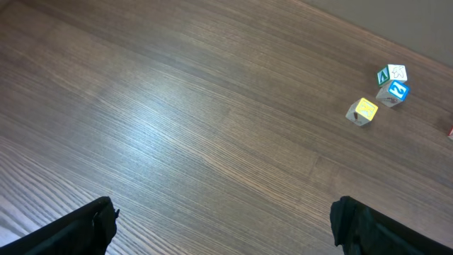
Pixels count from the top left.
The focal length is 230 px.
* **sideways offset of the cream cube at (362, 110) from fingertips:** right: 0.22 m
* **viewer distance to the cream cube at (362, 110):** 0.37 m
